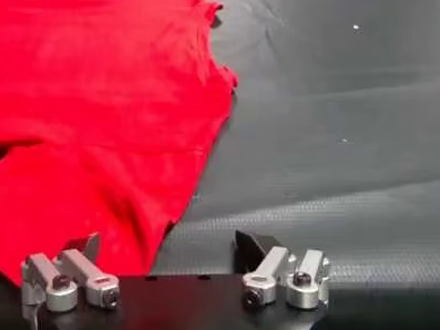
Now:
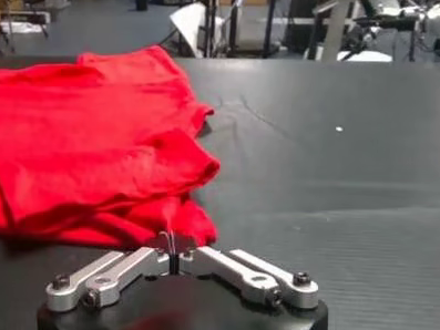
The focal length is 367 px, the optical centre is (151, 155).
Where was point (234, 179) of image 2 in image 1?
[275, 74]
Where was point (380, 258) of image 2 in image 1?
[393, 120]
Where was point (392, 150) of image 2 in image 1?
[401, 42]
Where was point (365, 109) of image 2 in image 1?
[376, 8]
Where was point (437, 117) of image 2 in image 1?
[439, 12]
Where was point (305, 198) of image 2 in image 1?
[334, 84]
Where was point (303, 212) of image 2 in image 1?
[333, 94]
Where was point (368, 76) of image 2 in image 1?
out of view
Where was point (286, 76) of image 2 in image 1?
out of view
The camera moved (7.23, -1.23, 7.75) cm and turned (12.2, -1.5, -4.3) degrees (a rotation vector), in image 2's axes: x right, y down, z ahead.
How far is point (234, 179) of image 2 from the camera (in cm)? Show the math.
In image 1: (275, 74)
Lens distortion: small
With the camera's turn undone = (275, 74) rotated by (-12.2, 1.5, 4.3) degrees = (286, 163)
Parallax in x = 286 - 234 = 52 px
Pixels from centre = 286 - 151 = 135 px
Depth = (focal length * move right - pixels from centre * move ahead) / parallax = (367 * 7.23 - 135 * 7.75) / 52 = (2653.41 - 1046.25) / 52 = 1607.16 / 52 = 30.9 cm
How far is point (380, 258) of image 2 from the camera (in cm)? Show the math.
In image 1: (393, 120)
Lens distortion: small
With the camera's turn undone = (393, 120) rotated by (-12.2, 1.5, 4.3) degrees = (408, 218)
Parallax in y = 218 - 258 = -40 px
Pixels from centre = 218 - 155 = 63 px
Depth = (focal length * move down - pixels from centre * move ahead) / parallax = (367 * (-1.23) - 63 * 7.75) / (-40) = (-451.41 - 488.25) / (-40) = -939.66 / (-40) = 23.5 cm
